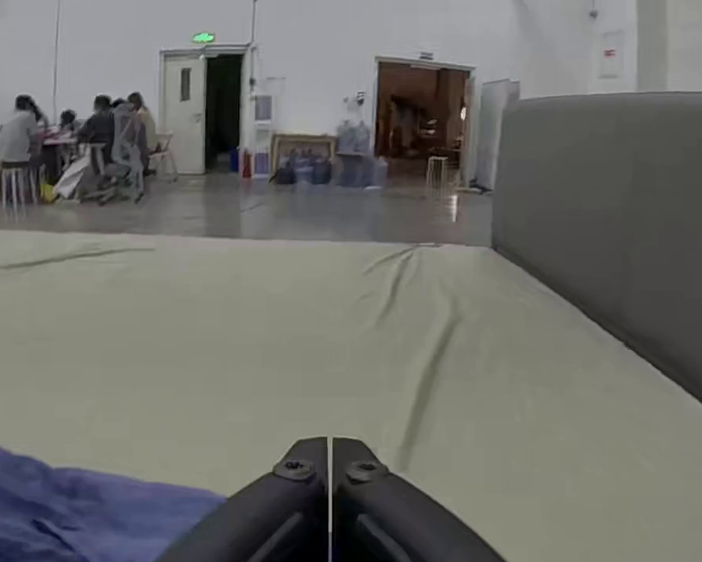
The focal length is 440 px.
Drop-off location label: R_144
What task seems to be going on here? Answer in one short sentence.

The gripper seems to be handling a blue cloth on a wide, pale surface.

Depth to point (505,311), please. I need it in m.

0.95m

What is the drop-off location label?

R_144

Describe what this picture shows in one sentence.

A dark gripper points out over a wide, pale, wrinkled surface with blue fabric at the lower left and a grey padded panel on the right, while people sit at a table near open doorways in the background of a large white-walled room.

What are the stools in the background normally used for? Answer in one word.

Sitting

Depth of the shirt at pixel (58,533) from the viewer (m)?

0.33m

